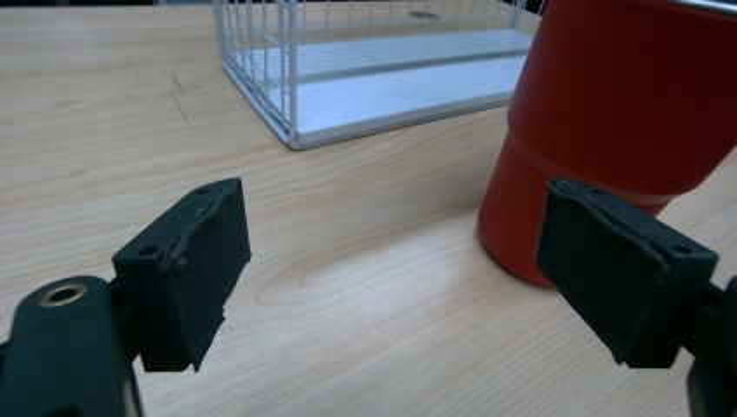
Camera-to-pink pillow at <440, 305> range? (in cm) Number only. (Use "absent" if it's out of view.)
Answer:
absent
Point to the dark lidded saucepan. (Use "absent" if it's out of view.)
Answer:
absent
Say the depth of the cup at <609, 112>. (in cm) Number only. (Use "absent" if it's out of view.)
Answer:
13.3
